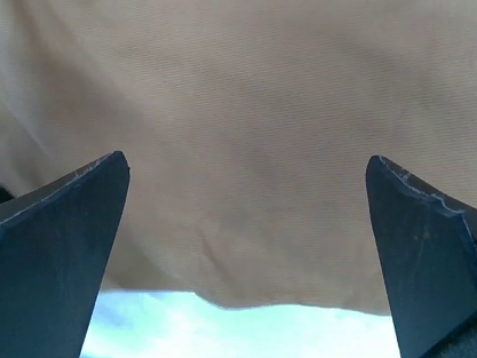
**Question:** How far is the cloth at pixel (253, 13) from where the fingertips are?
**Answer:** 0.120 metres

